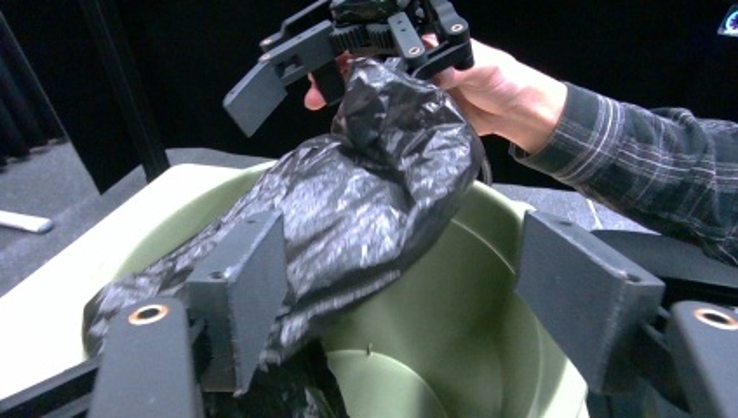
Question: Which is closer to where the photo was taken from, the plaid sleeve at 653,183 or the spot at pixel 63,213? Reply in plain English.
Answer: It looks like the plaid sleeve at 653,183 is nearer.

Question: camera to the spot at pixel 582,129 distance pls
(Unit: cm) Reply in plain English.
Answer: 28.3cm, roughly.

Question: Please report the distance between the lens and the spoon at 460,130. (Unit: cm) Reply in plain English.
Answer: I can't see the spoon here.

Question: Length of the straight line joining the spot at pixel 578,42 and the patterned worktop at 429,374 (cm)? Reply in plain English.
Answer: I'd need a view that shows the patterned worktop, and this one doesn't.

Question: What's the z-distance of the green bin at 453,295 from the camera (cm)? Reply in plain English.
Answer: Somewhere near 27.4cm.

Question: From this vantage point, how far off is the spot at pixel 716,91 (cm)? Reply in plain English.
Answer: 106.8cm from the camera.

